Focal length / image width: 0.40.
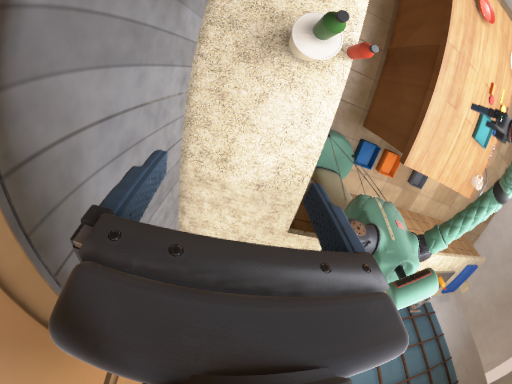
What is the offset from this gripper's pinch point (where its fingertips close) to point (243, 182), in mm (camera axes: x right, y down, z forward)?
(-56, -41, 961)

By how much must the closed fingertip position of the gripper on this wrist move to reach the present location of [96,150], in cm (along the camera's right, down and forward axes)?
(-35.4, -8.5, 21.2)

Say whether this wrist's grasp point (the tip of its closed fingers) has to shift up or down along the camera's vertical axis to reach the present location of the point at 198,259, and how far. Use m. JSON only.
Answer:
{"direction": "down", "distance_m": 0.030}

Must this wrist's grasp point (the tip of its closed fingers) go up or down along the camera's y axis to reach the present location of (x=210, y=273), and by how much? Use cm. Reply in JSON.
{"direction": "down", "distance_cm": 3.3}

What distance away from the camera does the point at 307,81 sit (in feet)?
2.671

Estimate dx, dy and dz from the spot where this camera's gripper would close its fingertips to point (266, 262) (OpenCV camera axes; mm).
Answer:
(15, 33, -90)

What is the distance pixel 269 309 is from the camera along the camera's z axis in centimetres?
4.7

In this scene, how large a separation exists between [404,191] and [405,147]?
1.333m

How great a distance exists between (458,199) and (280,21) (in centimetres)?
350.1

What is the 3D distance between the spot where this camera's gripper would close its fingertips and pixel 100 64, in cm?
41.7

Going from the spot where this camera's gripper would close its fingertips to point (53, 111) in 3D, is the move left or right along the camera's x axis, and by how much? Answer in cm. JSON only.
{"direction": "left", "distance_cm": 33.1}

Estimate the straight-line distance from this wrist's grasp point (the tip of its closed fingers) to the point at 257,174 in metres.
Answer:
0.934

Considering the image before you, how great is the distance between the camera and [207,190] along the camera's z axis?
115.2cm

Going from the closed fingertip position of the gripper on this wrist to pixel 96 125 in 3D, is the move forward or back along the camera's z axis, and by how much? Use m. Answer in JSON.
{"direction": "forward", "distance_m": 0.187}

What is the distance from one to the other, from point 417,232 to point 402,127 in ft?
4.560

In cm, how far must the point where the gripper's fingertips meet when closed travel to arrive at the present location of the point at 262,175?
93.6

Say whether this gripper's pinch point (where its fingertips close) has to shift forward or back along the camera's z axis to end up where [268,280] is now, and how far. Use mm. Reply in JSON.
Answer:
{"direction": "back", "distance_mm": 95}

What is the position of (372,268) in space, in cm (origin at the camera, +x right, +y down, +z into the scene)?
(4.8, 3.2, 7.1)

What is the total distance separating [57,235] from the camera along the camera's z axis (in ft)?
0.877

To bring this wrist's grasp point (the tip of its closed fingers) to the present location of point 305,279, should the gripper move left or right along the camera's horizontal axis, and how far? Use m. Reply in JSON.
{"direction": "right", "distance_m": 0.028}
